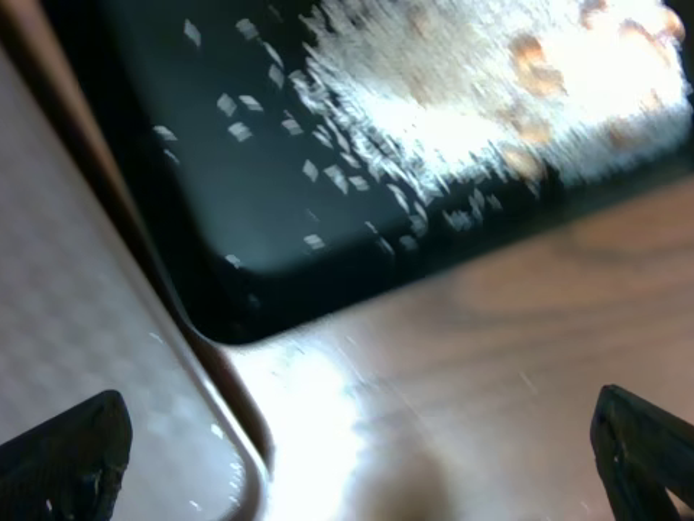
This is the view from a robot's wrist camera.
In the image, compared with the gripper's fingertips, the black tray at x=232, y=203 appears higher.
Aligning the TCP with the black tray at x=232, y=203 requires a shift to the left.
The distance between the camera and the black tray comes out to 23cm.
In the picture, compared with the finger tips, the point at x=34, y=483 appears lower.
